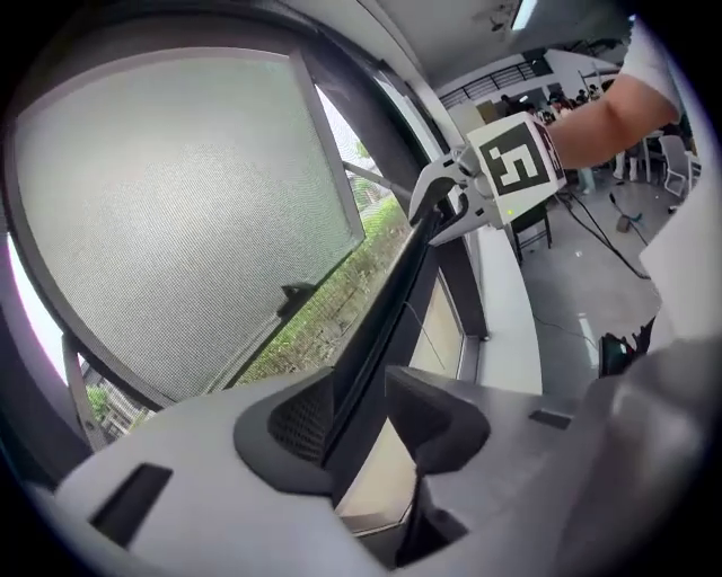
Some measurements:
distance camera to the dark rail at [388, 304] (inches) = 8.6
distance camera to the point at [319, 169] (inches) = 19.5
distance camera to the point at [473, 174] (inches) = 5.4
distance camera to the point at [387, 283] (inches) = 8.9
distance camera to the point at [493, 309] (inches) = 33.7
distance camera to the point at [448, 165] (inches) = 6.7
